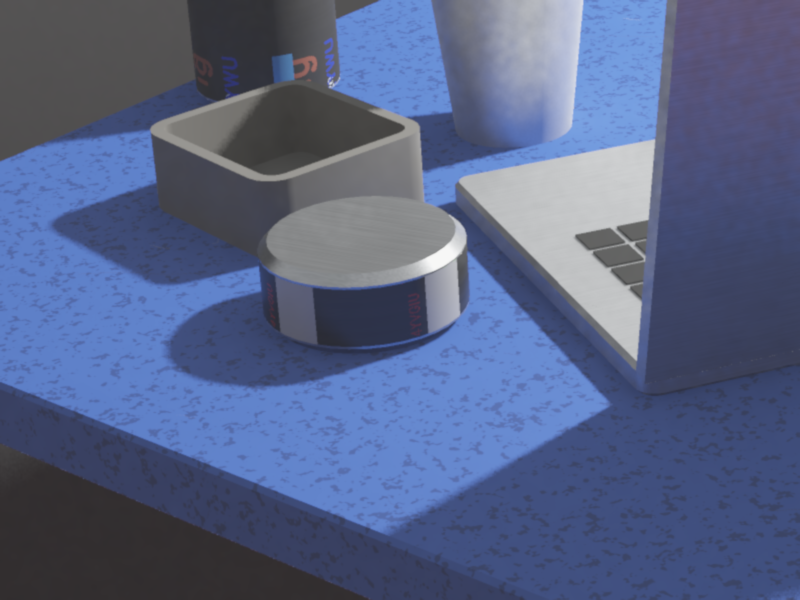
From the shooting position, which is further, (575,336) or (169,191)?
(169,191)

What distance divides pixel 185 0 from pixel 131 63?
62 mm

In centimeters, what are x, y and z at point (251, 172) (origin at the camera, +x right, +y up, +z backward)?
(-6.4, 5.5, -103.5)

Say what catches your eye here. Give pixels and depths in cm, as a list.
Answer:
- can [364, 274]: 93.9 cm

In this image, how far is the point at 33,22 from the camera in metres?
1.538

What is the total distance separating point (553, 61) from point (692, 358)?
26.4 centimetres

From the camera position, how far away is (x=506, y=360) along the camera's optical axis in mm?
940

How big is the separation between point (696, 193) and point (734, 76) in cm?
4.8

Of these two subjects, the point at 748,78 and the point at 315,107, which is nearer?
the point at 748,78

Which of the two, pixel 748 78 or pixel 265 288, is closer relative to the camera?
pixel 748 78

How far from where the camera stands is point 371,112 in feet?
3.579

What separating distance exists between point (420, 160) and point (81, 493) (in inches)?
26.48

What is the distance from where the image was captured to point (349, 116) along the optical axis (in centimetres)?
110.6

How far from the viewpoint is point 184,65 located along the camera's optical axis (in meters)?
1.650

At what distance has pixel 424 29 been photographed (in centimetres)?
130.3

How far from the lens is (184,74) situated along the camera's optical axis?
1653 mm

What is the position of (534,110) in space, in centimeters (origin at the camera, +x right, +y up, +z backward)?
(6.3, 8.9, -113.1)

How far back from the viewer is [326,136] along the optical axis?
3.697ft
